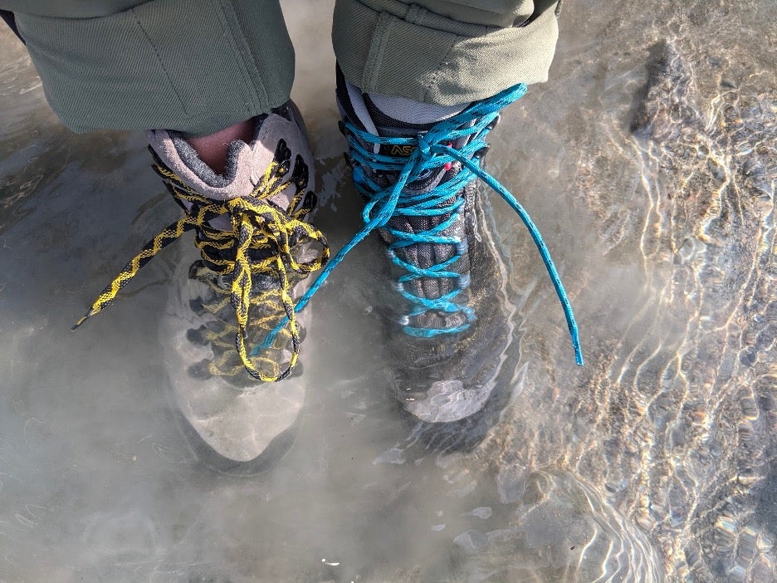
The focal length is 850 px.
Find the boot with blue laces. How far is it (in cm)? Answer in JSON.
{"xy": [436, 245], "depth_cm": 62.3}
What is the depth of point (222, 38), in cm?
51.9
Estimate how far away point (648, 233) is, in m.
0.671
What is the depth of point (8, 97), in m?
0.727
